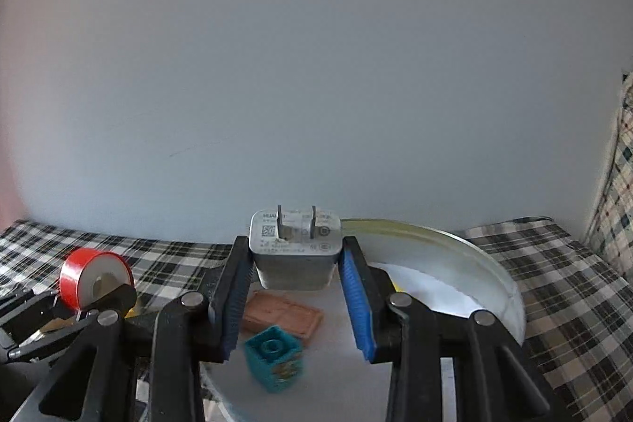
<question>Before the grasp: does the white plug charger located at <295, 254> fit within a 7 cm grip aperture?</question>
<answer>yes</answer>
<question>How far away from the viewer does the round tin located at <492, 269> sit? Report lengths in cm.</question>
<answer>21.1</answer>
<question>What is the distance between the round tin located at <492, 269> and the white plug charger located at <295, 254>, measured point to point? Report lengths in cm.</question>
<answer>22.2</answer>
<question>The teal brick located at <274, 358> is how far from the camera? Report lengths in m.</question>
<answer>0.171</answer>
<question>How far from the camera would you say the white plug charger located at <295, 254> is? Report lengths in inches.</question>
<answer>4.2</answer>
